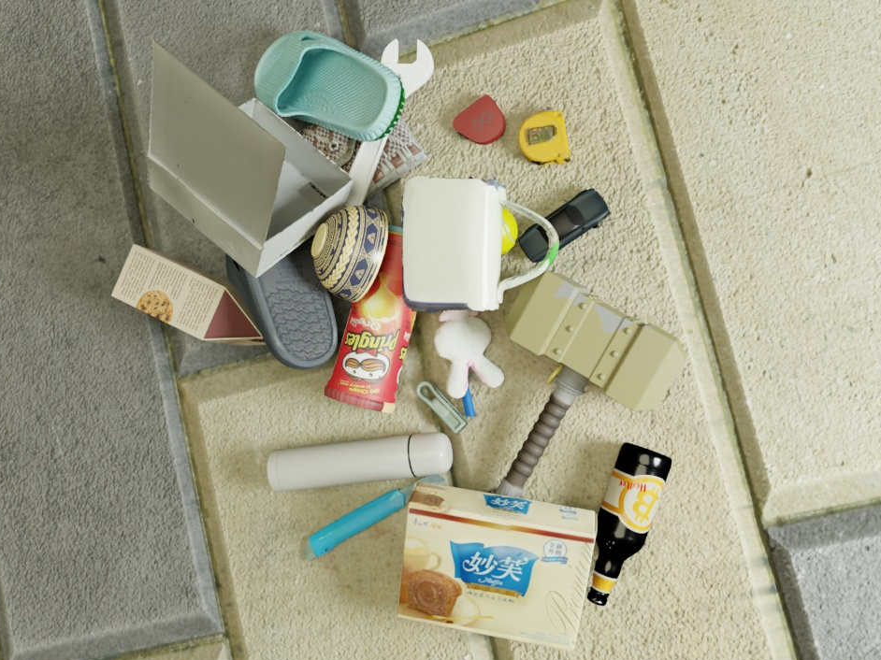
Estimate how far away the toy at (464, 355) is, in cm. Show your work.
Edge pixels: (441, 313), (464, 395)
Physical size parallel to the image plane ~ 10.1 cm
Apparent size = sqrt((464 - 441)**2 + (395 - 313)**2) = 85 px
Focal length ~ 860 px
Distance from the camera = focal length * physical size / apparent size = 860 * 10.1 / 85 = 102.2 cm
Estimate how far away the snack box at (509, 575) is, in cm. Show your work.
Edge pixels: (403, 547), (590, 579)
Physical size parallel to the image plane ~ 21.1 cm
Apparent size = sqrt((590 - 403)**2 + (579 - 547)**2) = 190 px
Distance from the camera = focal length * physical size / apparent size = 860 * 21.1 / 190 = 95.5 cm
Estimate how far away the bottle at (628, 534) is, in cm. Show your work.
Edge pixels: (650, 450), (595, 604)
Physical size parallel to the image plane ~ 18.4 cm
Apparent size = sqrt((650 - 595)**2 + (604 - 450)**2) = 164 px
Distance from the camera = focal length * physical size / apparent size = 860 * 18.4 / 164 = 96.5 cm
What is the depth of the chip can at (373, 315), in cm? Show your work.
Edge pixels: (400, 227), (348, 403)
Physical size parallel to the image plane ~ 22.1 cm
Apparent size = sqrt((400 - 348)**2 + (403 - 227)**2) = 184 px
Distance from the camera = focal length * physical size / apparent size = 860 * 22.1 / 184 = 103.3 cm
